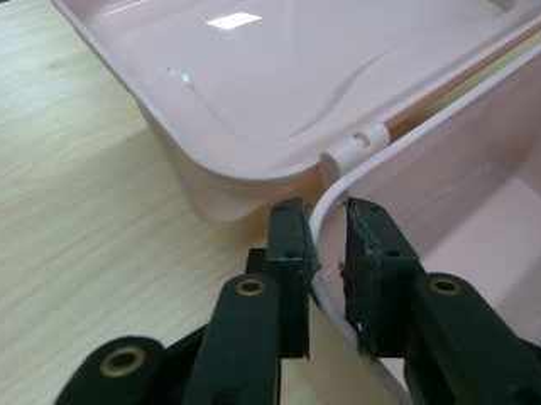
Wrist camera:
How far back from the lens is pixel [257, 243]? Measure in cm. 22.3
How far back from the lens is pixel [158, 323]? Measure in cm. 20.1
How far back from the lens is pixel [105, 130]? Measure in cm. 25.6
